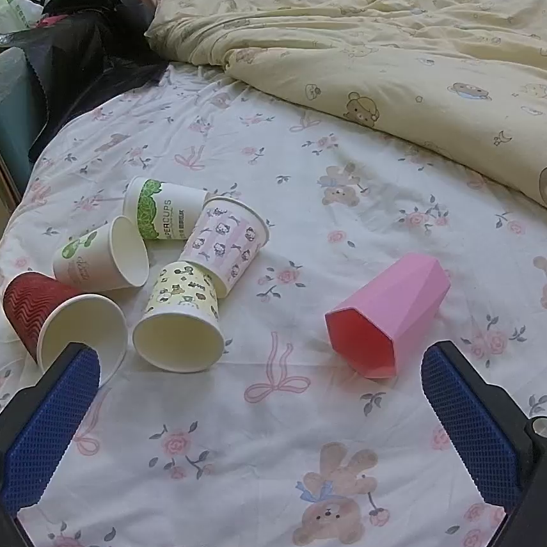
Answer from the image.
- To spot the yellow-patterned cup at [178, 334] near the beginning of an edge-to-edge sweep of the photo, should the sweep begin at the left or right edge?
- left
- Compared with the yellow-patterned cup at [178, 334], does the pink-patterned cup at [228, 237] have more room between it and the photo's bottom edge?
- yes
